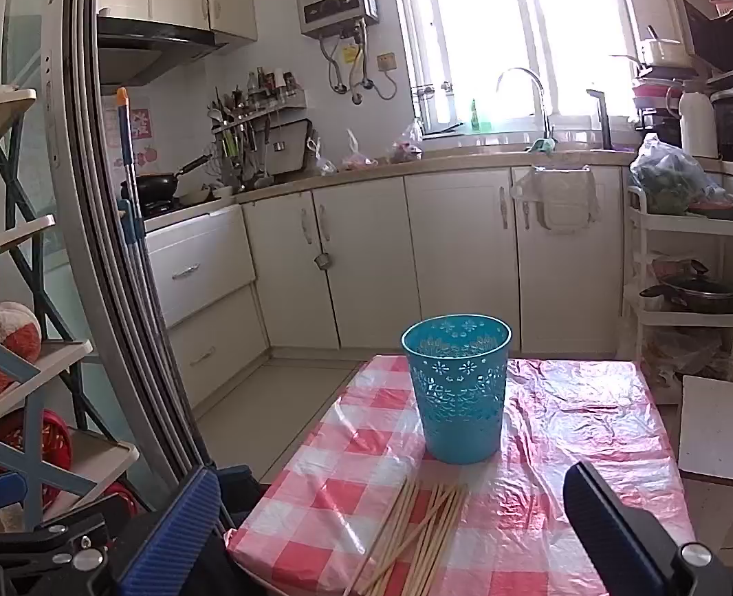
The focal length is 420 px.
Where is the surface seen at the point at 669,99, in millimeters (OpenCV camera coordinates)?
(1032, -744, 1083)

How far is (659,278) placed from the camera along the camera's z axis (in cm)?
106.3

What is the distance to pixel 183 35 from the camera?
1.413m

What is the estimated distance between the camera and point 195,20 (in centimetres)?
156.1

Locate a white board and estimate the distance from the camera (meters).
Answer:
[716, 438], 0.584 meters

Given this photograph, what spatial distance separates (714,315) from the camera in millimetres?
912

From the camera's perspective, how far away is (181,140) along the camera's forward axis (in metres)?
2.061

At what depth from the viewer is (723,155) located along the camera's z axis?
102.8 centimetres

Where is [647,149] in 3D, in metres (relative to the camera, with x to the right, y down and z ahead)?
(0.762, -0.441, 0.935)

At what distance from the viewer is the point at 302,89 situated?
6.522 feet

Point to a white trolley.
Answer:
(685, 297)

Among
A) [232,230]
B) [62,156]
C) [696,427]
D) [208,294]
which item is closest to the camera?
[62,156]

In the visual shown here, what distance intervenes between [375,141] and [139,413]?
1706mm

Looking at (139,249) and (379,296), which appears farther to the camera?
(379,296)

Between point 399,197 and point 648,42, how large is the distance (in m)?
1.234

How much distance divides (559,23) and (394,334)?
1.636 meters

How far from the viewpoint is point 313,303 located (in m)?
1.758

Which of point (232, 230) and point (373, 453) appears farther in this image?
point (232, 230)

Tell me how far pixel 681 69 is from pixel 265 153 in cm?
194.2
